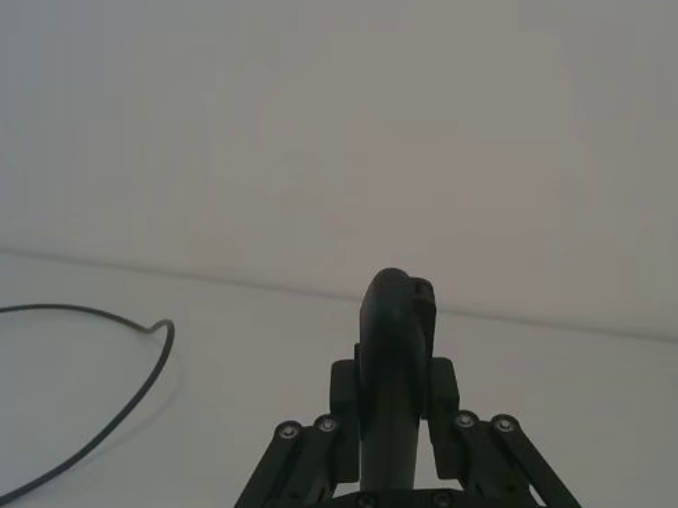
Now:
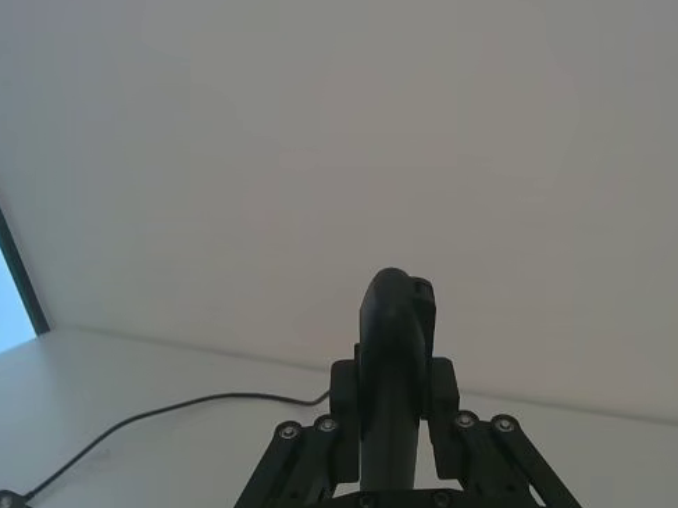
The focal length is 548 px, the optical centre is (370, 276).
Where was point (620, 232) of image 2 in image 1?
[475, 138]
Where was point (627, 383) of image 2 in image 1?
[466, 284]
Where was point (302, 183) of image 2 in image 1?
[156, 59]
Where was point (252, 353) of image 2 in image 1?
[82, 254]
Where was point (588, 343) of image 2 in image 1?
[436, 246]
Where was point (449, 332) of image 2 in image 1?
[305, 232]
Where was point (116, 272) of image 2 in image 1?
out of view
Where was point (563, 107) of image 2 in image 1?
[437, 7]
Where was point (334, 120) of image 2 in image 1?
out of view
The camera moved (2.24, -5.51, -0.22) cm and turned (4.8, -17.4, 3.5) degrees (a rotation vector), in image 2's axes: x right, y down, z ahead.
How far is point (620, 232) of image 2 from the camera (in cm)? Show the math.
In image 1: (475, 138)
Lens distortion: small
With the camera's turn undone = (475, 138) rotated by (-4.8, 17.4, -3.5) degrees = (652, 162)
Shift in y = 162 - 232 = -70 px
Pixels from centre = 162 - 276 = -114 px
Depth = (focal length * move down - pixels from centre * move ahead) / shift = (548 * (-5.51) - (-114) * (-0.22)) / (-70) = (-3019.48 - 25.08) / (-70) = -3044.56 / (-70) = 43.5 cm
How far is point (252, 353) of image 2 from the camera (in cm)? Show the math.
In image 1: (82, 254)
Lens distortion: small
With the camera's turn undone = (82, 254) rotated by (-4.8, 17.4, -3.5) degrees = (271, 311)
Shift in y = 311 - 353 = -42 px
Pixels from centre = 311 - 276 = 35 px
Depth = (focal length * move down - pixels from centre * move ahead) / shift = (548 * (-5.51) - 35 * (-0.22)) / (-42) = (-3019.48 - (-7.7)) / (-42) = -3011.78 / (-42) = 71.7 cm
